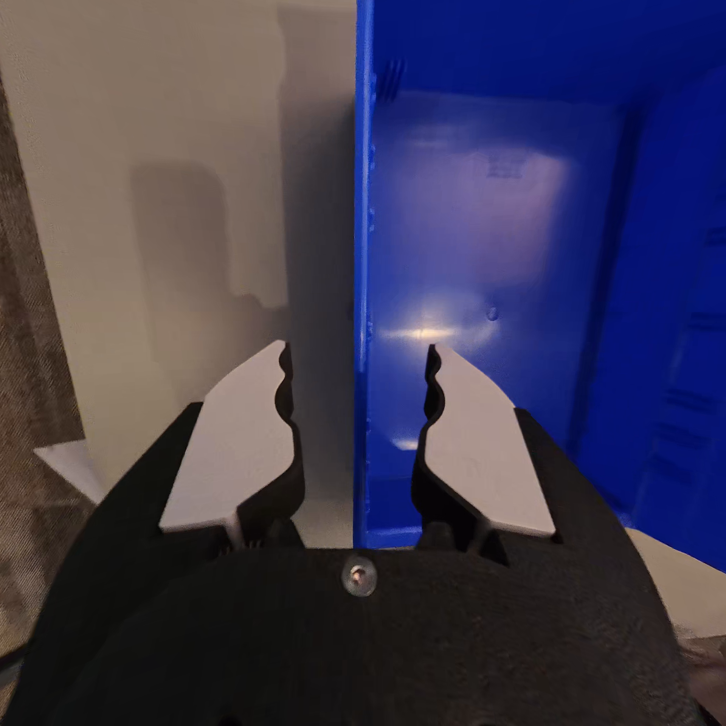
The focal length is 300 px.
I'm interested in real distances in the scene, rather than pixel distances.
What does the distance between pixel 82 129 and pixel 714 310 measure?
14.39 inches

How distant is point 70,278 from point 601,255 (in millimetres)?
352

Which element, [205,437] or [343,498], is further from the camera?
[343,498]

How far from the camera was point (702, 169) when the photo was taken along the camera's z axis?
0.172 m

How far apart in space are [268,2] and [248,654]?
0.268 m

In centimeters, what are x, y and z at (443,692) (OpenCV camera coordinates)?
(1.0, 4.2, 3.9)

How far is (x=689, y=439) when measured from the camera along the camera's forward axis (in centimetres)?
18.4

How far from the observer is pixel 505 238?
209 mm

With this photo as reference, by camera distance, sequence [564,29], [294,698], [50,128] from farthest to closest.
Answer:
1. [50,128]
2. [564,29]
3. [294,698]

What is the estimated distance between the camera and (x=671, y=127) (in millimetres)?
184

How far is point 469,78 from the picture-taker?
171 mm

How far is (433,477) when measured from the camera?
0.070m

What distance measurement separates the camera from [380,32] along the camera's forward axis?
14.0cm

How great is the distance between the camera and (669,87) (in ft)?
0.586

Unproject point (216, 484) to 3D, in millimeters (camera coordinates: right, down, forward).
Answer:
(-32, 27, 67)

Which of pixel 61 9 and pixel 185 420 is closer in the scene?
pixel 185 420

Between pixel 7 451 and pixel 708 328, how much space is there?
1.501 metres

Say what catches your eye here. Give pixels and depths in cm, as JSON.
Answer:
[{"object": "white table", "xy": [157, 118], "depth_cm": 17.2}, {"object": "bin floor", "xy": [491, 235], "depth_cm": 20.7}]
